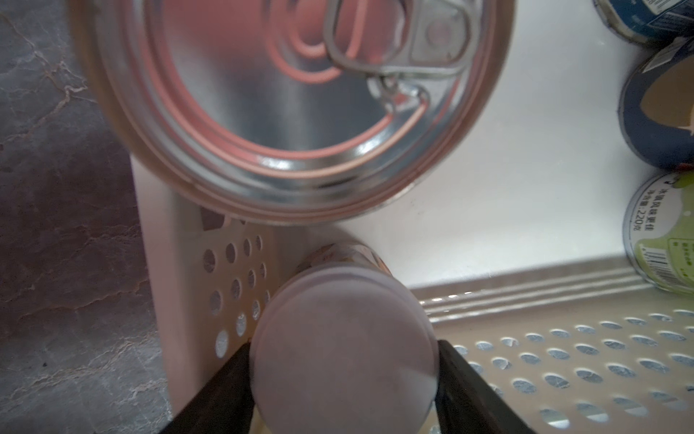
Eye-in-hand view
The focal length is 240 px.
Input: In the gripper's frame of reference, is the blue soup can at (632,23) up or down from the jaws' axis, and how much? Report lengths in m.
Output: 0.119 up
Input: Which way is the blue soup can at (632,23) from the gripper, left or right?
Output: right
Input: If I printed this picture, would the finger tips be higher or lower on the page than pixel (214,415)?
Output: higher
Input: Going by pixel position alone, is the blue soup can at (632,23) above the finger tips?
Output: yes
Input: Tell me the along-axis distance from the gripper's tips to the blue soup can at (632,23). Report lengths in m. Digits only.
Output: 0.118
